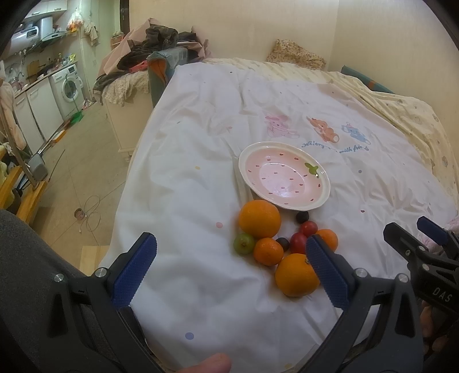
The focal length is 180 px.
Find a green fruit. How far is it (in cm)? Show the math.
Pixel: (244, 242)
Edge pixels: (239, 254), (248, 234)
Size in the image = sqrt((248 - 239)**2 + (254 - 234)**2) = 22 px
Real size ~ 3.0 cm
Distance = focal length * real size / size in the image = 180 * 3.0 / 22 = 24.5 cm
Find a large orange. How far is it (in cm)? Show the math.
Pixel: (258, 217)
Edge pixels: (240, 209), (279, 228)
Size in the image = sqrt((279 - 240)**2 + (228 - 209)**2) = 43 px
Real size ~ 6.2 cm
Distance = focal length * real size / size in the image = 180 * 6.2 / 43 = 26.0 cm
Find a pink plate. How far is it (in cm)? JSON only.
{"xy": [283, 174], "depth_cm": 37.3}
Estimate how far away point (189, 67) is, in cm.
59.7
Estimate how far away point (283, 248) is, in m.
0.244
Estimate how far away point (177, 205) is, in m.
0.263
